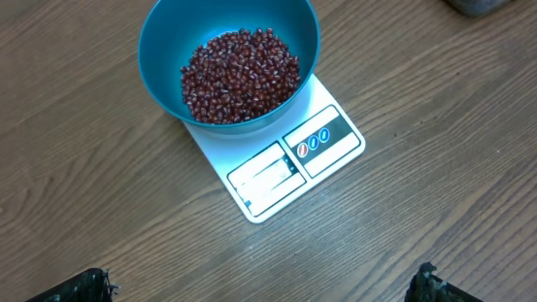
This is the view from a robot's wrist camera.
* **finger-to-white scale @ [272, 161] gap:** 25.2 centimeters
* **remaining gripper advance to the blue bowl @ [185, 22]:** 30.1 centimeters
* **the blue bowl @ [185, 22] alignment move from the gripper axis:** 8.3 centimeters left / 7.1 centimeters up
